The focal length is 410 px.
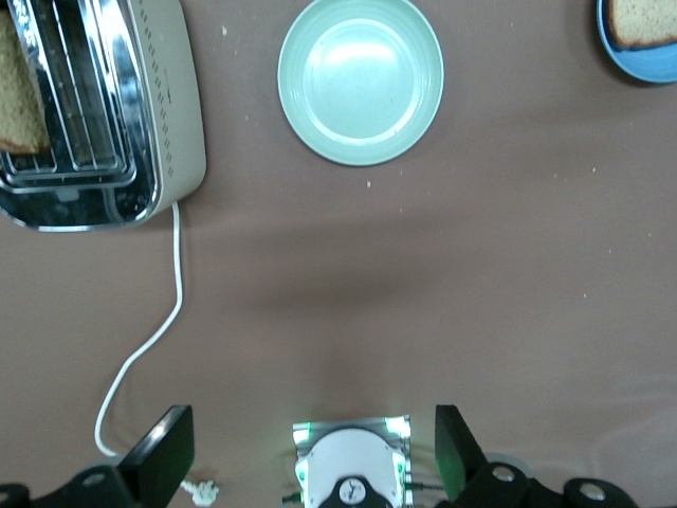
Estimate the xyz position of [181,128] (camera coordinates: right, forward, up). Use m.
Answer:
(-0.167, 0.423, 0.135)

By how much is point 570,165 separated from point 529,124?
0.086 metres

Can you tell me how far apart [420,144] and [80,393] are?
63.4 cm

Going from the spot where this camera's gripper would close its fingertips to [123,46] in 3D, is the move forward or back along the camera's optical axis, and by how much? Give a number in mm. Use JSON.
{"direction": "forward", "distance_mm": 160}

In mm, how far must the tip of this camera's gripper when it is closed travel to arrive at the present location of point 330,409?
538

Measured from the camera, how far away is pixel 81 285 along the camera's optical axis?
0.577 metres

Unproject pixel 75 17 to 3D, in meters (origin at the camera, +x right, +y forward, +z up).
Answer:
(-0.221, 0.337, 0.199)

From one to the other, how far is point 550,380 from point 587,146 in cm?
37.5

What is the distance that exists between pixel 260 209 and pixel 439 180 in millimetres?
246

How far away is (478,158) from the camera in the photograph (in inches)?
21.65

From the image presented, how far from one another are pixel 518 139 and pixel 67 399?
0.774 metres

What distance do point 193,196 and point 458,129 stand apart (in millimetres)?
362

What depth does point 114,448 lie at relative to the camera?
2.209 feet

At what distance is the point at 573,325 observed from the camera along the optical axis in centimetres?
64.3

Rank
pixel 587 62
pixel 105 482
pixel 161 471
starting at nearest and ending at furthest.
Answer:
pixel 105 482
pixel 161 471
pixel 587 62

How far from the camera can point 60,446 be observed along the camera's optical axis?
666mm

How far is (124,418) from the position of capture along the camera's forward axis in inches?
25.80

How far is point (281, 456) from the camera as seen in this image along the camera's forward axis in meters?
0.696

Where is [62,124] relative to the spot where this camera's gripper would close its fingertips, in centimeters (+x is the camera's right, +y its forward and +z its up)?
(-22.4, 17.7, 17.5)

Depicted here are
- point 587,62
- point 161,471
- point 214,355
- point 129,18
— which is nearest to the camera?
point 161,471

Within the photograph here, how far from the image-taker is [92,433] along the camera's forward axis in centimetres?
66.2

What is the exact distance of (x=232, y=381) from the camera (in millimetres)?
643

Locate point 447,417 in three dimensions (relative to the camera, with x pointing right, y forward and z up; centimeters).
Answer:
(3.5, 13.7, -5.3)

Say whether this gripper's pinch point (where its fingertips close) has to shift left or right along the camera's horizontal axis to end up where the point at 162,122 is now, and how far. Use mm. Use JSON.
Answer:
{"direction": "left", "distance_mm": 154}

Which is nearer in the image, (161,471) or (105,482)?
(105,482)

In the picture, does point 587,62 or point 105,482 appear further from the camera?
point 587,62

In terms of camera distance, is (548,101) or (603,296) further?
(603,296)
